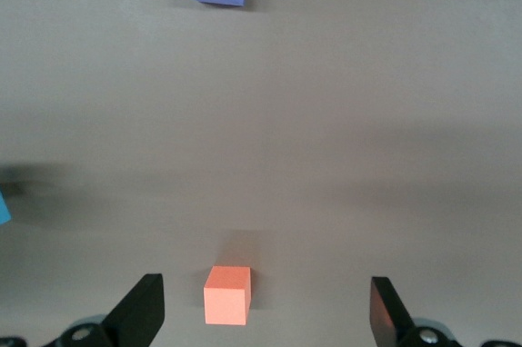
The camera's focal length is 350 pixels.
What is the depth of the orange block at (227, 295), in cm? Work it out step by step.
Real span ≈ 8.4 cm
Edges: (227, 266), (227, 324)
Span in the image = 324 - 266 = 58 px
Depth = focal length × real span / span in the image = 350 × 8.4 / 58 = 50.7 cm
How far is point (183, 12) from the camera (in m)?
0.460
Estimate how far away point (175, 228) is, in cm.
54.7
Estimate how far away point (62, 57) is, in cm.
47.7
